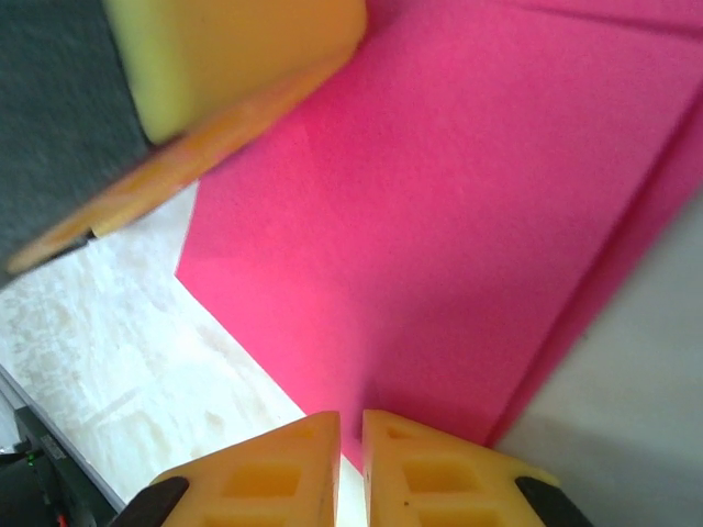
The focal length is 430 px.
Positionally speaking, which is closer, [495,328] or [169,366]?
[495,328]

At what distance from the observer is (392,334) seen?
3.26 inches

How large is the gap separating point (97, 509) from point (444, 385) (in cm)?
26.9

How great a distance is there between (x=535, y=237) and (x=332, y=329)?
0.048m

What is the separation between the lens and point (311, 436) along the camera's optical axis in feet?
0.255

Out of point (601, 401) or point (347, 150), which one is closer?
point (601, 401)

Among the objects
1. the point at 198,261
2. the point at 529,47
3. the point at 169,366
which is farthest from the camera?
the point at 169,366

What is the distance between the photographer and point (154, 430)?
17.6 centimetres

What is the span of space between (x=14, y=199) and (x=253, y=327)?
8.1 centimetres

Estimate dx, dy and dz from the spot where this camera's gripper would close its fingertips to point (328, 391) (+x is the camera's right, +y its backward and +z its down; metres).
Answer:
(-0.006, -0.005, -0.007)

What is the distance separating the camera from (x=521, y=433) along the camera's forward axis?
0.069 metres

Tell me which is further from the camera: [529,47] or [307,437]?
[307,437]

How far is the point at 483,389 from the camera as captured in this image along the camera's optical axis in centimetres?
7.2

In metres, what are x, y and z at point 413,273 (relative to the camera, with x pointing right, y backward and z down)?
(0.011, -0.077, 0.001)

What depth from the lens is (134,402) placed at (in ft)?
0.606

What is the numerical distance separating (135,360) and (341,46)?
163 millimetres

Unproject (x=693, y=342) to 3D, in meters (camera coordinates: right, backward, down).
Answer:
(0.042, -0.052, 0.009)

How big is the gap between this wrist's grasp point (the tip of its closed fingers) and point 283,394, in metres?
0.025

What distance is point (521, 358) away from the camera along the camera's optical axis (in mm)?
67

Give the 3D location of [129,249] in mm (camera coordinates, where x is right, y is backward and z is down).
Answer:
(-83, -159, -7)

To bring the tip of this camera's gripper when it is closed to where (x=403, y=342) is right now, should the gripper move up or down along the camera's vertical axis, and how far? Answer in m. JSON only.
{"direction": "up", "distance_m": 0.021}

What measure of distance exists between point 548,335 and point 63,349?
10.78 inches

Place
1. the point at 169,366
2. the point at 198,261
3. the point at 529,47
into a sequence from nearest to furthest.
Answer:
the point at 529,47, the point at 198,261, the point at 169,366

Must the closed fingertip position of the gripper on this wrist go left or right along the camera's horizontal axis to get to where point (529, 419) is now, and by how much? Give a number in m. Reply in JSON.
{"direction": "right", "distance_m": 0.028}

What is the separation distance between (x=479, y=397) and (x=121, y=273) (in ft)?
0.487

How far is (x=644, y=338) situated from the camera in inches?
2.19

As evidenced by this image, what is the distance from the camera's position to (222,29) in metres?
0.039
